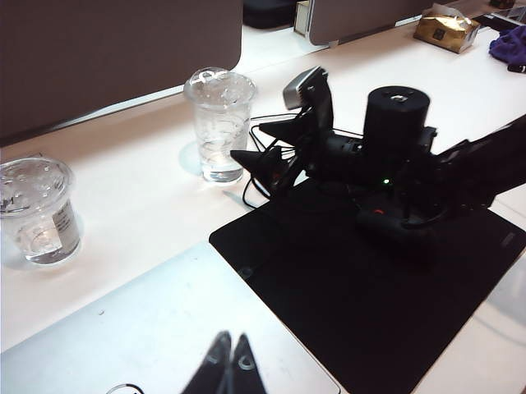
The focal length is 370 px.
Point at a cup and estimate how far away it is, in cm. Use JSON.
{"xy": [219, 123], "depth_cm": 47.8}
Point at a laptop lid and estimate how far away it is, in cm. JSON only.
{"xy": [149, 329], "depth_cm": 37.9}
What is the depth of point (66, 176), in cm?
40.4
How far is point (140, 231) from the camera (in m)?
0.492
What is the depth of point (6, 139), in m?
0.606
